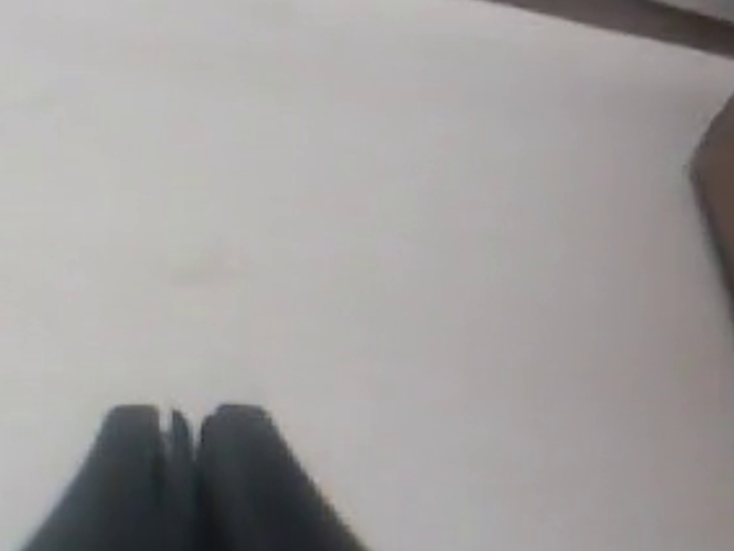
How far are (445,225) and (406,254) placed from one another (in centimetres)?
1.6

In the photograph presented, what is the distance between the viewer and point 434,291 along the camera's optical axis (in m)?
0.34

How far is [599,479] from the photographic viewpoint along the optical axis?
1.037ft

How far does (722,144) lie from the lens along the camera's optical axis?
1.195ft

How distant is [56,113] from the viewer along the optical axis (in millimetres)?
343

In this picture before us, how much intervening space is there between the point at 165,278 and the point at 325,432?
0.06m

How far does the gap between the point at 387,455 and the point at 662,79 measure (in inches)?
6.28

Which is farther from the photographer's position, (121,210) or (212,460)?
(121,210)

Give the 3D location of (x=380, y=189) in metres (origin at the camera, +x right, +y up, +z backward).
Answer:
(0.003, 0.024, -0.352)

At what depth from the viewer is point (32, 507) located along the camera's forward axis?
0.919 feet

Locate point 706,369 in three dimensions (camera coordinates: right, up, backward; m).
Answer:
(0.084, -0.023, -0.341)

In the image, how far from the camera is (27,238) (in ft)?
1.05

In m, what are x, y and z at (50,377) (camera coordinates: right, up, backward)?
(-0.074, -0.024, -0.299)

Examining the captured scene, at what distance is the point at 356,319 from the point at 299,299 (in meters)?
0.01

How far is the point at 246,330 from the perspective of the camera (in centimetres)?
31.8

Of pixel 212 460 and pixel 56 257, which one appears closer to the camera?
pixel 212 460

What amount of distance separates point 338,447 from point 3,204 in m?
0.11

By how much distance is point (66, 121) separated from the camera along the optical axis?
0.34 meters

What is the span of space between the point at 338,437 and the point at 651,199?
121 mm

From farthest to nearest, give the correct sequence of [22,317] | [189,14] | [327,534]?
[189,14] → [22,317] → [327,534]

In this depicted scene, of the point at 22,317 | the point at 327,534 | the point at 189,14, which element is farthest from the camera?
the point at 189,14

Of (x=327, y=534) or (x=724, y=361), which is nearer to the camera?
(x=327, y=534)

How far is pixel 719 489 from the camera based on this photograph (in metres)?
0.32
